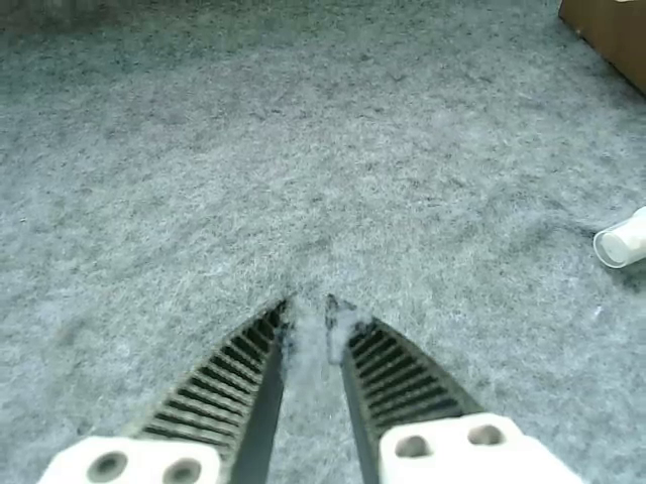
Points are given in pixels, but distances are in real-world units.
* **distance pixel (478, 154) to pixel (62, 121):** 22.9 cm
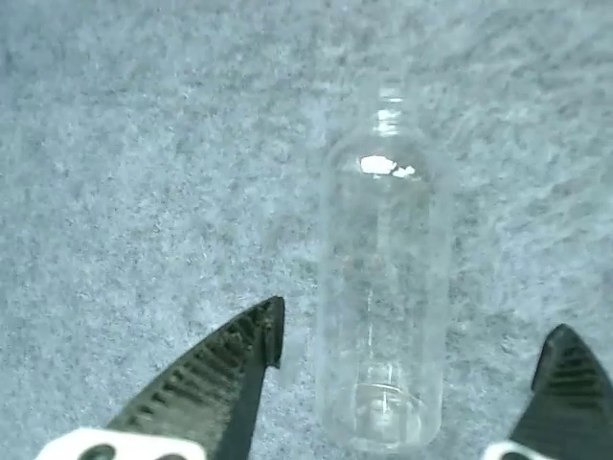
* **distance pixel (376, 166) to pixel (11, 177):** 22.1 cm
